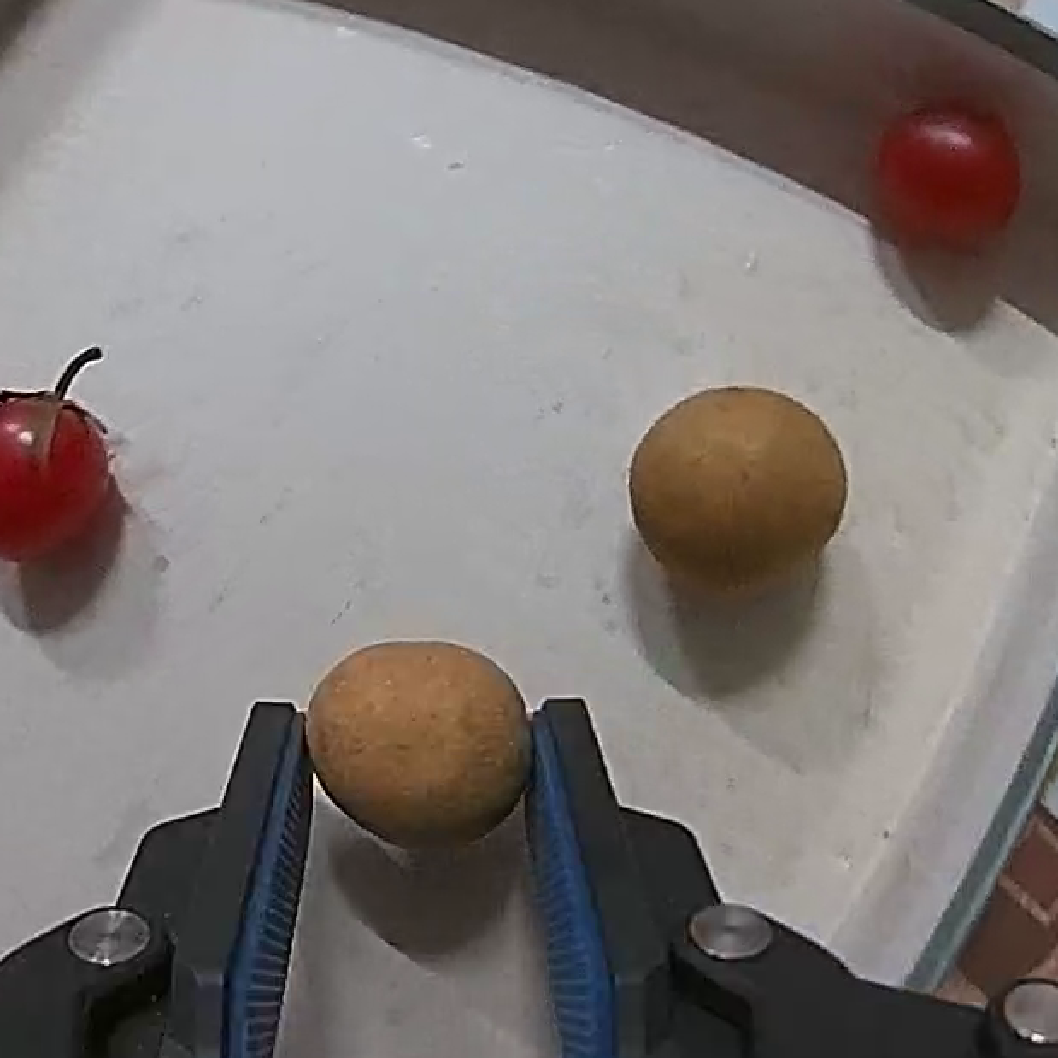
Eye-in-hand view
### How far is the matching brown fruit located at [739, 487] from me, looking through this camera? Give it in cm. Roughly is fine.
12

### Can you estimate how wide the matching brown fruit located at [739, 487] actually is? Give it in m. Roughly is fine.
0.03

